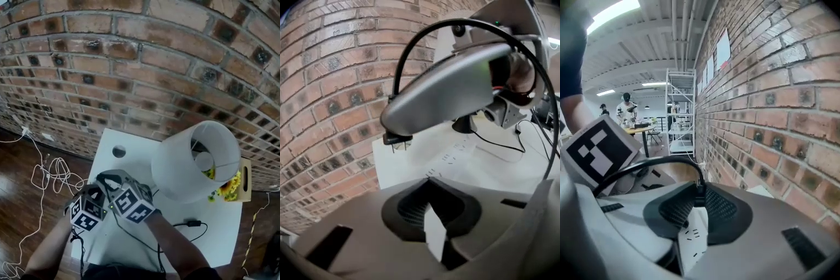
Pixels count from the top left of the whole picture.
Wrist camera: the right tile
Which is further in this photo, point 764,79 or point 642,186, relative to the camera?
point 764,79

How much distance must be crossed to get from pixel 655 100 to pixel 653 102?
0.174 m

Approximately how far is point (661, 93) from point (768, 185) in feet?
15.947

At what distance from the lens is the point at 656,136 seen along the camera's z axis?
3346 millimetres

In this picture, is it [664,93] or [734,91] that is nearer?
[734,91]

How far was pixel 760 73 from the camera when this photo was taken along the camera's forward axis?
0.201 m

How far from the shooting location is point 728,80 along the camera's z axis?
418 millimetres

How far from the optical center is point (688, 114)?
172.9 centimetres

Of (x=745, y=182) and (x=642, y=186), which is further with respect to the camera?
(x=745, y=182)

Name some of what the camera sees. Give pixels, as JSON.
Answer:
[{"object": "ceiling strip lights", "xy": [616, 12]}]

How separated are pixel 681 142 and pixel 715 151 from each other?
6.048 ft

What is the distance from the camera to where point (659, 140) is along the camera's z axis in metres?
3.083

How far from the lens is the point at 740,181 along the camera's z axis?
0.351m

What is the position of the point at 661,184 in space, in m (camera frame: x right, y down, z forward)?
(-0.061, 0.070, 0.116)

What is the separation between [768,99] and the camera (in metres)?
0.200

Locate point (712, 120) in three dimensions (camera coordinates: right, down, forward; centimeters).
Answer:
(11.5, -17.4, 72.1)

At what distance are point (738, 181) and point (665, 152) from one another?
2.111 metres

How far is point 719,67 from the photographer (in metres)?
0.498
